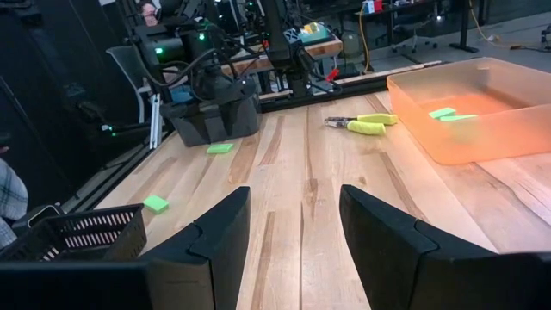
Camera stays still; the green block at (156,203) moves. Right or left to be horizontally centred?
right

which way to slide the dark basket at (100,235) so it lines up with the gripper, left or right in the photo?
right

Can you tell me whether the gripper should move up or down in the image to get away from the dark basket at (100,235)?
up

